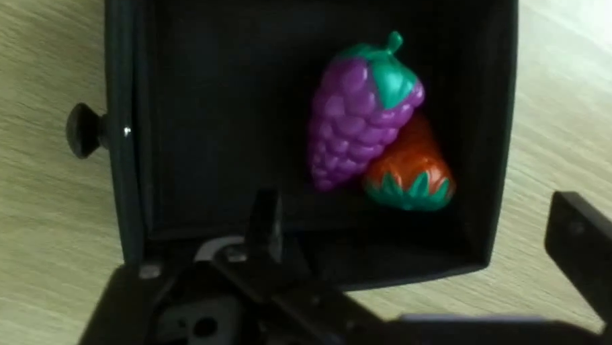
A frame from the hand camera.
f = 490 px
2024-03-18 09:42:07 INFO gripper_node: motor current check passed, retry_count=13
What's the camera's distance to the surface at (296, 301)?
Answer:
9.2 centimeters
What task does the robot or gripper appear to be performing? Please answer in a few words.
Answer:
Handling toy fruit in a drawer
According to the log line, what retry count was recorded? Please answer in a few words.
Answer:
A retry count of 13
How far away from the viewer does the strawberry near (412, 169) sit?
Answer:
23.2 centimeters
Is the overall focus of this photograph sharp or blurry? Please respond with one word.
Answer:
Blurry
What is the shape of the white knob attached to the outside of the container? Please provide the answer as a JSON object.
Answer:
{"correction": "The knob is black, not white.", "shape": "round"}
